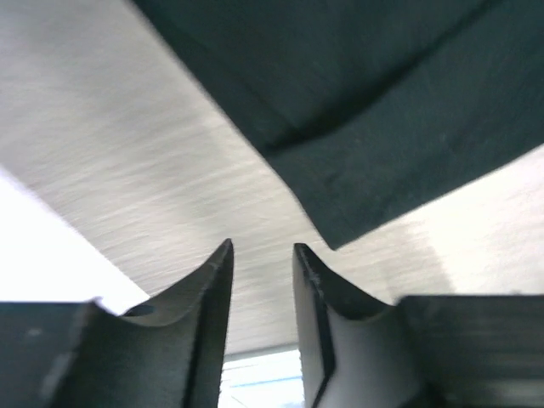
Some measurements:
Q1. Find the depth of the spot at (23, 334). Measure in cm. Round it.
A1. Maybe 3cm.

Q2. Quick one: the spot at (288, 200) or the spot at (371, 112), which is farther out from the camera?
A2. The spot at (288, 200) lies farther out.

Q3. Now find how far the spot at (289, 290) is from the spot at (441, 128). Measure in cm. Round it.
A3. ~19cm

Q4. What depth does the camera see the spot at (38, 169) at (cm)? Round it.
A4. 24cm.

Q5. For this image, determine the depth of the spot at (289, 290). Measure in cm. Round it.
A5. Looks like 31cm.

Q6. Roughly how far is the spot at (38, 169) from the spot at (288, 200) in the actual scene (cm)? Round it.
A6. I get 18cm.

